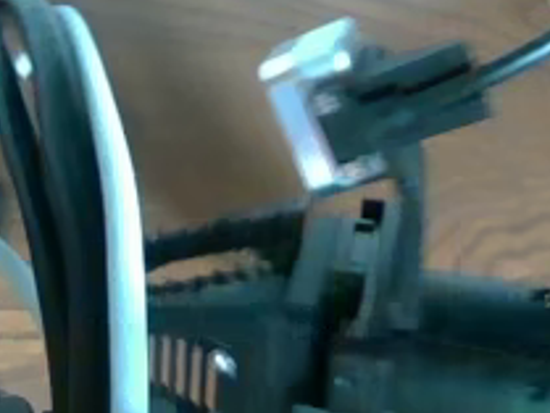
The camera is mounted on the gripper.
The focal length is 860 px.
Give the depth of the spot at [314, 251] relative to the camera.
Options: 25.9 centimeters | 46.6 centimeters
25.9 centimeters
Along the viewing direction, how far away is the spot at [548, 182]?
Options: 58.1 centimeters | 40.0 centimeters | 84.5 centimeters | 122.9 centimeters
84.5 centimeters
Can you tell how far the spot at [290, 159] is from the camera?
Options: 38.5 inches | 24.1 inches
24.1 inches
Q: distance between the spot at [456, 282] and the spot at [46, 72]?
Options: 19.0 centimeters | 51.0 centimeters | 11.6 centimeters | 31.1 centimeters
19.0 centimeters
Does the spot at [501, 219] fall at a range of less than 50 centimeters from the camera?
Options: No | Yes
No
